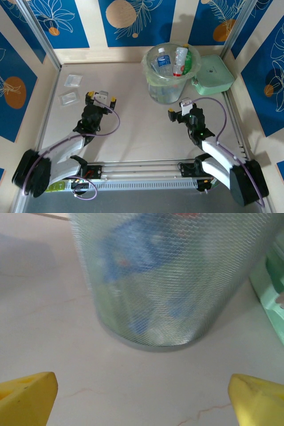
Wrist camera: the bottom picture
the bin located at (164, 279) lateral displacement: Right 0.017 m.
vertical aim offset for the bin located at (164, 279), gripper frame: Up 0.036 m.
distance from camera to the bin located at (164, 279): 0.147 m.
